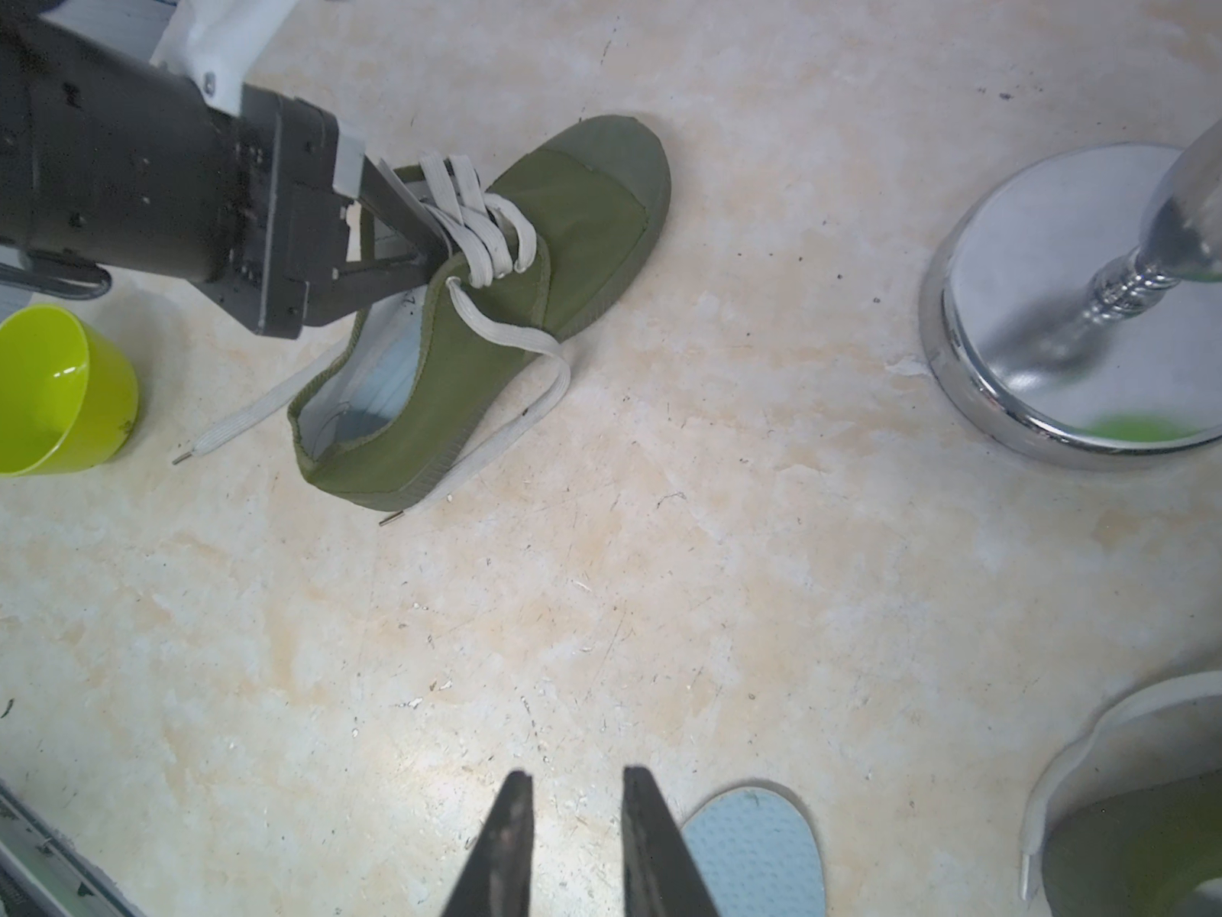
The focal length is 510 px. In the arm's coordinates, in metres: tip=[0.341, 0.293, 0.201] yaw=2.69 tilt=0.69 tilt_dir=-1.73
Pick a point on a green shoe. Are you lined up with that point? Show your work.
Green shoe: pixel (568, 231)
Going straight down, the gripper lands at: (664, 653)
Offset right in the picture ≈ -0.041 m
Offset up in the picture ≈ 0.204 m
Picture right, in the arm's axes = (cos(yaw), sin(yaw)) = (cos(2.69), sin(2.69)) = (-0.900, 0.436)
Picture up, in the arm's axes = (-sin(yaw), cos(yaw)) = (-0.436, -0.900)
Move = offset right × picture right + offset up × picture up = -0.041 × (-0.900, 0.436) + 0.204 × (-0.436, -0.900) = (-0.052, -0.201) m
Target = tip + move = (0.341, 0.293) + (-0.052, -0.201) = (0.289, 0.092) m
Distance to move = √((-0.052)² + (-0.201)²) = 0.208 m
Lined up (within 0.02 m)? 0.208 ≥ 0.02, so no
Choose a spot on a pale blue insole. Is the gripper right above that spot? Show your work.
Pale blue insole: pixel (377, 380)
Going straight down, the gripper lands at: (664, 653)
Offset right in the picture ≈ -0.145 m
Offset up in the picture ≈ 0.133 m
Picture right, in the arm's axes = (cos(yaw), sin(yaw)) = (cos(2.69), sin(2.69)) = (-0.900, 0.436)
Picture up, in the arm's axes = (-sin(yaw), cos(yaw)) = (-0.436, -0.900)
Move = offset right × picture right + offset up × picture up = -0.145 × (-0.900, 0.436) + 0.133 × (-0.436, -0.900) = (0.073, -0.183) m
Target = tip + move = (0.341, 0.293) + (0.073, -0.183) = (0.414, 0.110) m
Distance to move = √(0.073² + (-0.183)²) = 0.197 m
Lined up (within 0.02 m)? 0.197 ≥ 0.02, so no
